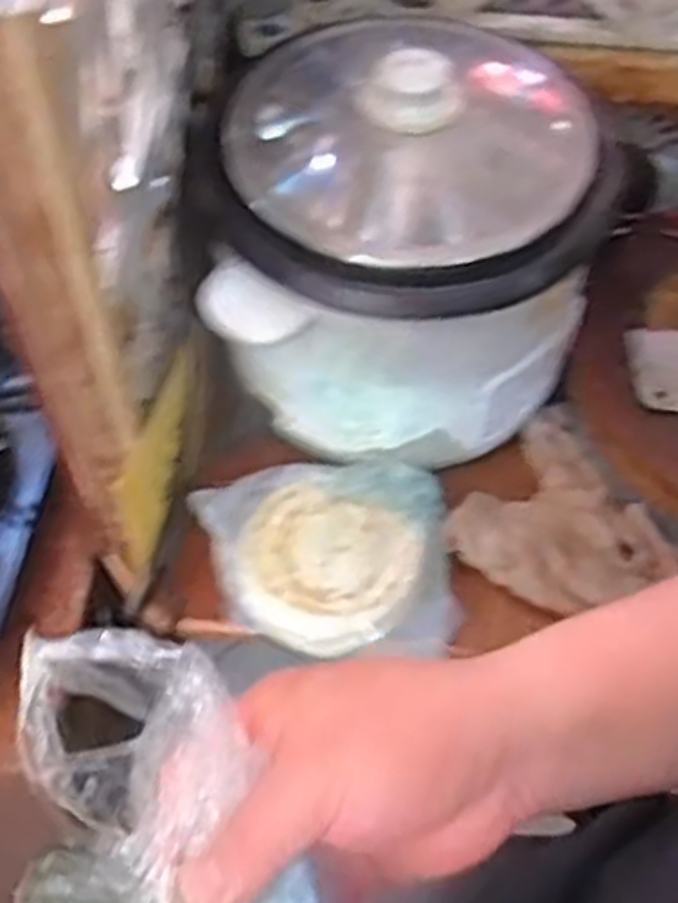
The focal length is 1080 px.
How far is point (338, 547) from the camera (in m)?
0.69
